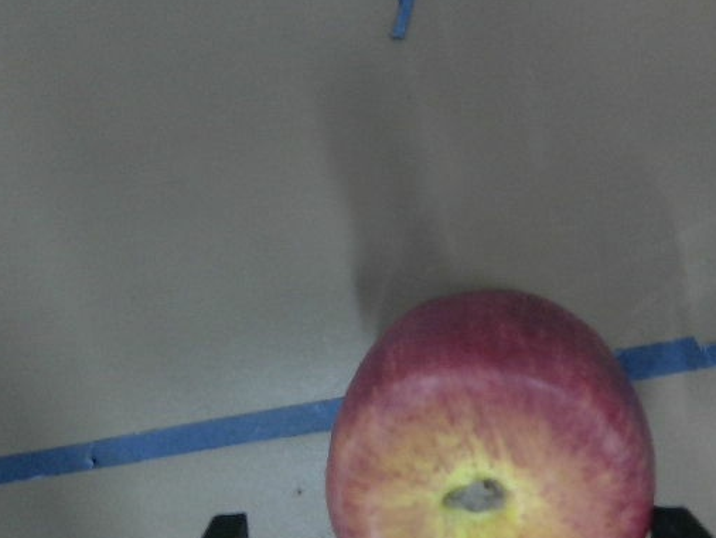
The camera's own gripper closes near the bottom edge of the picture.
[request] Which way should you move, and how far in each direction, so you point directly at the apple?
[a] 0.7 cm right and 2.7 cm up [b] 0.7 cm right and 2.7 cm down
[reply] a
